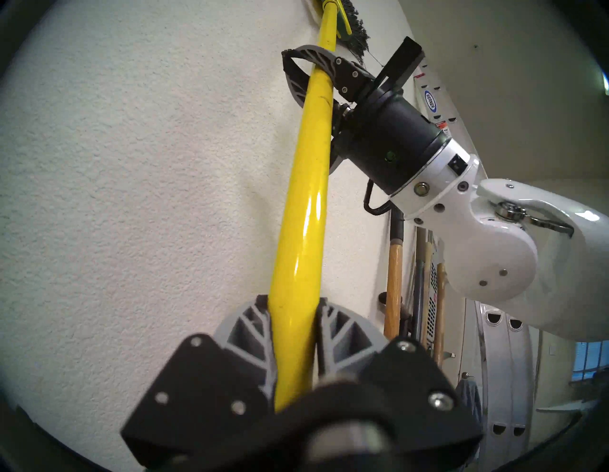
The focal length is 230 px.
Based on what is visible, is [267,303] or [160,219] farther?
[160,219]

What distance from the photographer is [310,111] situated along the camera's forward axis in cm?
16.9

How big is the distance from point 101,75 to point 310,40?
38.7cm

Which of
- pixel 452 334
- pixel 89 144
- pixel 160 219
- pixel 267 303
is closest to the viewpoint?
pixel 267 303

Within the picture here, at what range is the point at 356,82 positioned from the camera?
18.2 centimetres

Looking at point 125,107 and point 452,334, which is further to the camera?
point 452,334

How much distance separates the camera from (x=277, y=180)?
1.036 feet

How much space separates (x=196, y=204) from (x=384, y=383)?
217 mm

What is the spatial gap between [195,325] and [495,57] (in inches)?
100.36

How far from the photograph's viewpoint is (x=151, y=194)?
0.19 meters

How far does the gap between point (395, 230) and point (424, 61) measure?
141.2cm

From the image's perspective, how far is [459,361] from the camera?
7.167ft

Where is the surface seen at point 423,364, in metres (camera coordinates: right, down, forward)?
(0.039, 0.041, 0.068)

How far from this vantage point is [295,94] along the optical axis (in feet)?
0.74

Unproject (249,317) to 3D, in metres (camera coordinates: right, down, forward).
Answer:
(-0.024, 0.038, 0.103)

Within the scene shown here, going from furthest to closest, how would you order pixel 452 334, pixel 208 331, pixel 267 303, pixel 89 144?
pixel 452 334 > pixel 208 331 > pixel 89 144 > pixel 267 303

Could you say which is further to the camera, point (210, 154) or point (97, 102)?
point (210, 154)

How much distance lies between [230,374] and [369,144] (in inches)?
7.29

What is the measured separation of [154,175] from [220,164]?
0.238 ft

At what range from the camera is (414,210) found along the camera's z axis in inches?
7.43

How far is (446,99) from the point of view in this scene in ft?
3.45

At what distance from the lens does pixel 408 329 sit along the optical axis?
693 millimetres

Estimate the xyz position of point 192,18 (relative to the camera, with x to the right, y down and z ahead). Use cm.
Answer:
(-12.4, -24.2, 20.8)
